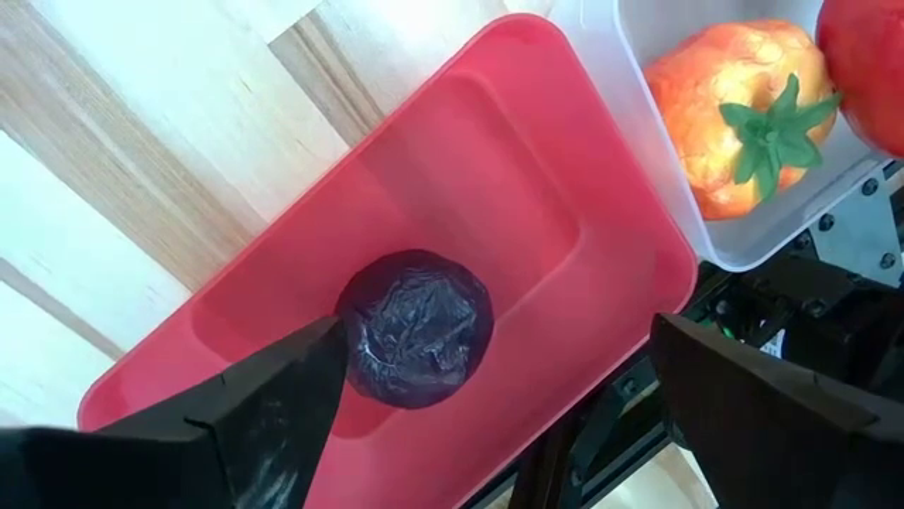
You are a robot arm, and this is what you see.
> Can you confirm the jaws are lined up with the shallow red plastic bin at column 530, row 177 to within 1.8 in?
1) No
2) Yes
2)
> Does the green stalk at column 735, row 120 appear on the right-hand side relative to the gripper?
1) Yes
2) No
1)
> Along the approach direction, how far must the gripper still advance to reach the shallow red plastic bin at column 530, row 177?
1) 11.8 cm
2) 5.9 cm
1)
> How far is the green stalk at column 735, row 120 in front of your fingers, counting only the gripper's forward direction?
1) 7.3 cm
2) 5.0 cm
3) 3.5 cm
1)
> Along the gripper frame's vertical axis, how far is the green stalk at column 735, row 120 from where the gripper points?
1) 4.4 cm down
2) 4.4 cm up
2)
